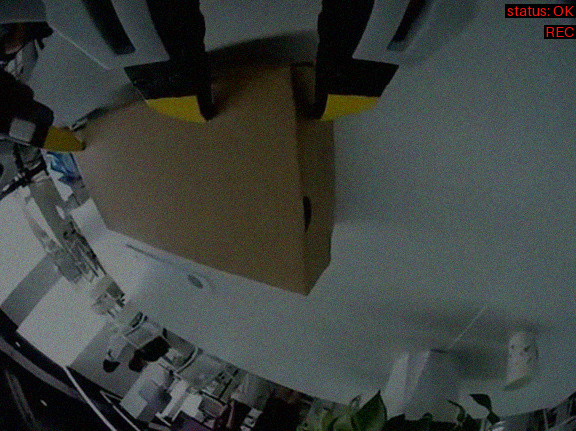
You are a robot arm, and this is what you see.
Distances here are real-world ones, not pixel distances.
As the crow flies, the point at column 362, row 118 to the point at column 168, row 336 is 3213mm.
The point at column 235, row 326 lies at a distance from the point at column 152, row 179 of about 473mm.
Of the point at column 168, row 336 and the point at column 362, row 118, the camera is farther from the point at column 168, row 336.
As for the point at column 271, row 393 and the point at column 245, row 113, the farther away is the point at column 271, row 393.
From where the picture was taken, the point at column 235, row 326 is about 532mm away.
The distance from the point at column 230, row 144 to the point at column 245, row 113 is 21mm.
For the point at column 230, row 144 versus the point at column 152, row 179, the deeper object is the point at column 152, row 179.
